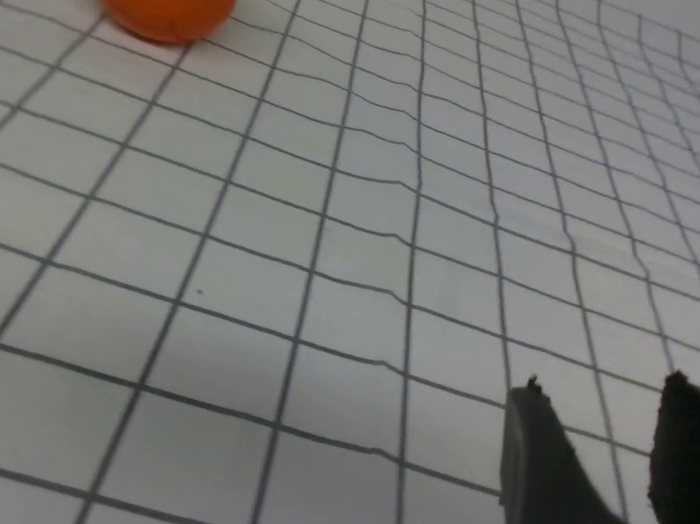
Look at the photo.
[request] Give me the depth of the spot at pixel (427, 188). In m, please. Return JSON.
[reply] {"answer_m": 0.363}
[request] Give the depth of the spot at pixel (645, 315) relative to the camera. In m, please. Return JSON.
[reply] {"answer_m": 0.354}
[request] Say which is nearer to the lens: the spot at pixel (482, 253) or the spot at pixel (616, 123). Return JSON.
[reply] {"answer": "spot at pixel (482, 253)"}
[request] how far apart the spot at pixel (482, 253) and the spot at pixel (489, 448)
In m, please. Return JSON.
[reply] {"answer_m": 0.115}
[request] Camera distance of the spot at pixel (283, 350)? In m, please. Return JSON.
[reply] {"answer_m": 0.250}
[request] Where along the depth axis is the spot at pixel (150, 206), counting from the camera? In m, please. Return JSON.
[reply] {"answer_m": 0.278}
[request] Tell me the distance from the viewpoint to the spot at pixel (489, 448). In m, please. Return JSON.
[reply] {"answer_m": 0.254}
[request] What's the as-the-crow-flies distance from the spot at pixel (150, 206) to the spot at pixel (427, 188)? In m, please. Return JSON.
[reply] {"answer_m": 0.152}
